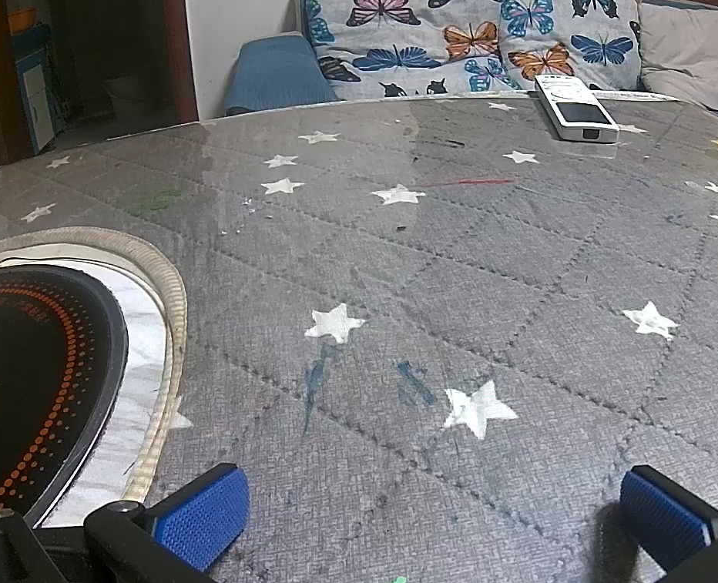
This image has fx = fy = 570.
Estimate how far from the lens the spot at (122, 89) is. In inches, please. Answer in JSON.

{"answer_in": 119.7}

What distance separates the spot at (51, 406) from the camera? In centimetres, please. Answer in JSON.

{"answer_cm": 19.4}

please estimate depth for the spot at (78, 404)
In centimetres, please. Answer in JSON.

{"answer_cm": 19.4}

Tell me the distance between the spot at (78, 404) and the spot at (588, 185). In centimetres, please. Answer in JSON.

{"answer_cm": 28.7}

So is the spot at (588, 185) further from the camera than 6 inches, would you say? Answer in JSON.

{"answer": true}

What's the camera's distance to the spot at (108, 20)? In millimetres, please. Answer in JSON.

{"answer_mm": 3439}

